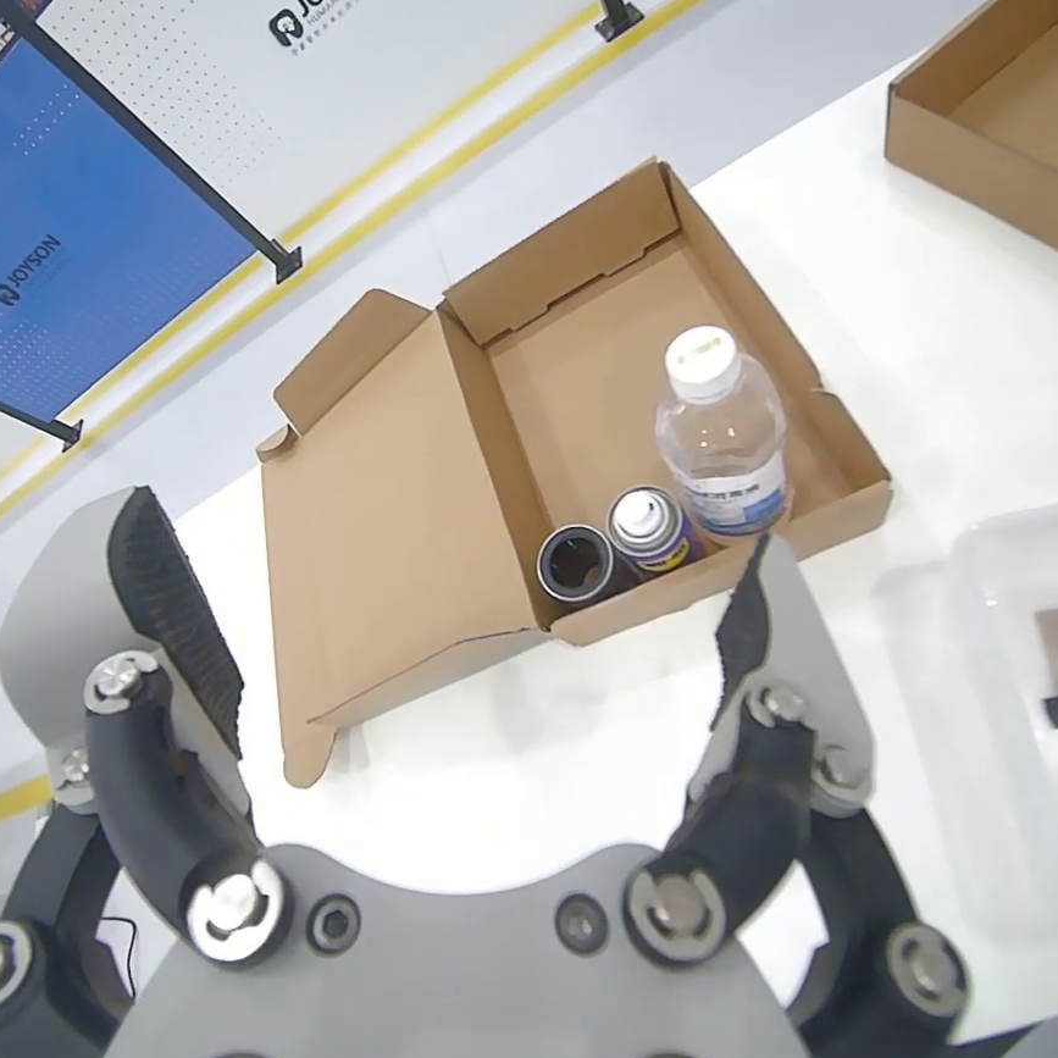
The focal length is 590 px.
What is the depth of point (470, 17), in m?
1.855
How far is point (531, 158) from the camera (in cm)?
188.9
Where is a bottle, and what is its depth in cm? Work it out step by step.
Position in the image: (723, 439)
Edges: (660, 453), (783, 412)
Span in pixels = √((783 − 660)² + (453 − 412)²) = 130 px
True span ≈ 6.0 cm
Depth = focal length × true span ÷ span in pixels = 590 × 6.0 ÷ 130 = 27.2 cm
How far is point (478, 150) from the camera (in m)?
2.052
